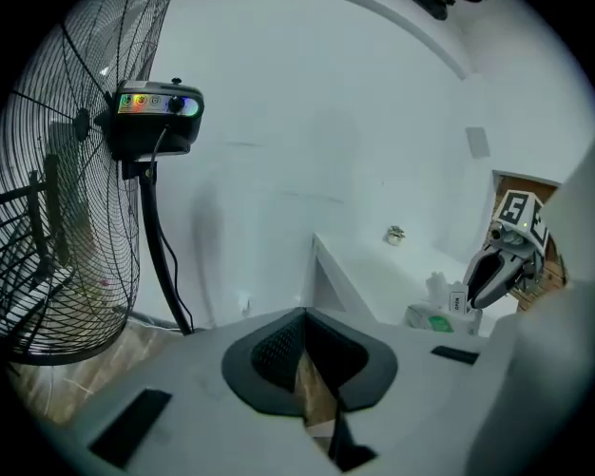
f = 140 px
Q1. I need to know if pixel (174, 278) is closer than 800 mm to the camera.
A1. Yep

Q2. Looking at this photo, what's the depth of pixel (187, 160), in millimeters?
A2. 395 mm, roughly.

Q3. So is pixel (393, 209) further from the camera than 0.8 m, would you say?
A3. Nope

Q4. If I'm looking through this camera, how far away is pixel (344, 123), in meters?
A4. About 0.430 m.

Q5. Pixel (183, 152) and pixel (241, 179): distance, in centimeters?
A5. My estimate is 23.2 cm.

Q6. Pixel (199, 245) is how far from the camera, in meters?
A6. I'd estimate 0.506 m.

